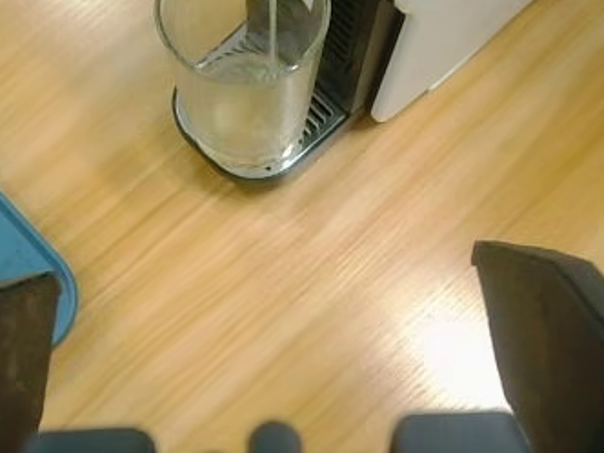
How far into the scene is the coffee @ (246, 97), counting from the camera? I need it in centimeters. 24.2 cm.
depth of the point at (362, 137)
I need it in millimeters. 343 mm.
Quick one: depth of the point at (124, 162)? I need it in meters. 0.321 m.
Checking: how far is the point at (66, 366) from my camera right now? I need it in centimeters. 27.7 cm.
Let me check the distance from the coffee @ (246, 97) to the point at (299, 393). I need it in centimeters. 15.3 cm.
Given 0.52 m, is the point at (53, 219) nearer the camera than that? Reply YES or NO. YES.
